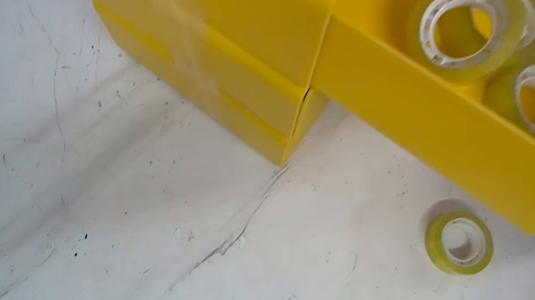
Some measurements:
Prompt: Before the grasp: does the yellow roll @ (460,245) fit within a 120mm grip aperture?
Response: Yep

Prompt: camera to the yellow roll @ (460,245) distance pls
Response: 315mm

